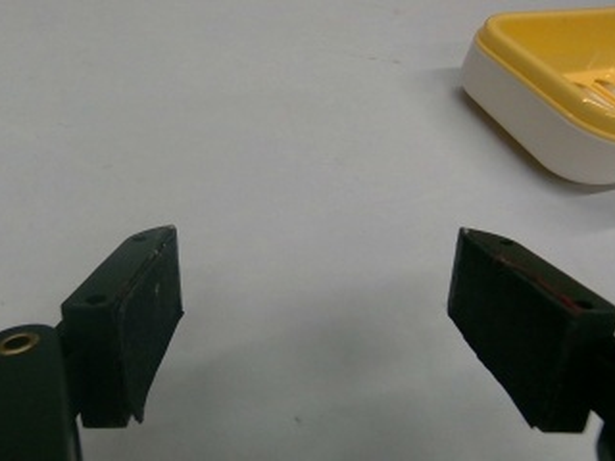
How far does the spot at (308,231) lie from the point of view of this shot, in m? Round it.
0.21 metres

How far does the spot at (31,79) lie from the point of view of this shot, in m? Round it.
0.25 metres

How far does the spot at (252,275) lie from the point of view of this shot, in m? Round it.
0.18 metres

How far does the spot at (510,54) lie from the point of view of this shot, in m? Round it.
0.27 metres

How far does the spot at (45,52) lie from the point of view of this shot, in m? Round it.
0.27 metres

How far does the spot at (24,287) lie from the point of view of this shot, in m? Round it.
0.14 metres

